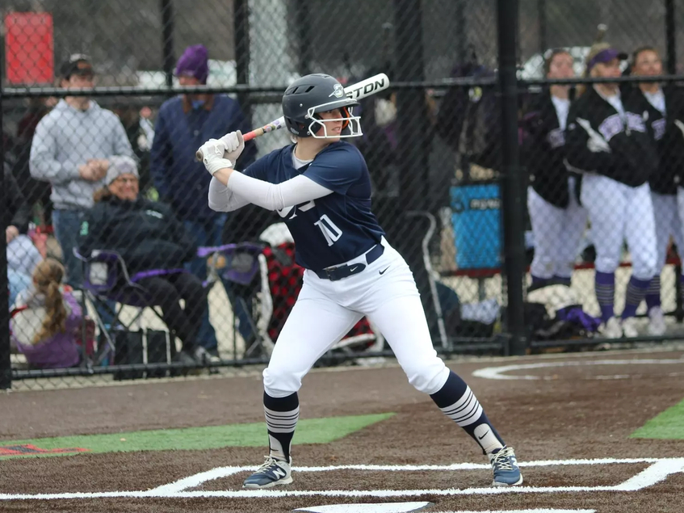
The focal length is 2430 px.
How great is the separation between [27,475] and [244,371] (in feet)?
25.5

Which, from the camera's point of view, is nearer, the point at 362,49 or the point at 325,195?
the point at 325,195

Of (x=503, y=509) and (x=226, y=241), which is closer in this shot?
(x=503, y=509)

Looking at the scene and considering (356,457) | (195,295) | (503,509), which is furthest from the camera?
(195,295)

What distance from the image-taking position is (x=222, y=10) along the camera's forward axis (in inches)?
1663

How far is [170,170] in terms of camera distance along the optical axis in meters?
18.0

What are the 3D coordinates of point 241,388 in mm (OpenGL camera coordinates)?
(-663, -877, -16096)

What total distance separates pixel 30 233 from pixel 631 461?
27.0 ft

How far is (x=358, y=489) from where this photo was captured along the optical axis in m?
9.43

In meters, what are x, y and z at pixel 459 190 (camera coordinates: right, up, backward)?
(0.93, 0.53, -19.40)

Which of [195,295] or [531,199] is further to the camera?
[531,199]

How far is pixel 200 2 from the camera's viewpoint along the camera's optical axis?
1589 inches

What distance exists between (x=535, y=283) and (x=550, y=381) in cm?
425

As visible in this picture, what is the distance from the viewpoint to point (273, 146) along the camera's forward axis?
1983cm

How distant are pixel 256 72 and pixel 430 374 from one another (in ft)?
31.5

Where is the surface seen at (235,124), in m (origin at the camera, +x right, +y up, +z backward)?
(-0.77, 0.95, -17.57)

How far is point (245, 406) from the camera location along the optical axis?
14518 mm

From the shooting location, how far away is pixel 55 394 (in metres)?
16.1

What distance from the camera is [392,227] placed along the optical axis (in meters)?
18.5

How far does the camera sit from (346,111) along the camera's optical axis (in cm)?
991

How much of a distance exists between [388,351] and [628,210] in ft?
7.22

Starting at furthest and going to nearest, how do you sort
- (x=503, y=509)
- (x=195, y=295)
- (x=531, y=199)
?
(x=531, y=199) → (x=195, y=295) → (x=503, y=509)

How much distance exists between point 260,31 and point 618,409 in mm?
6305
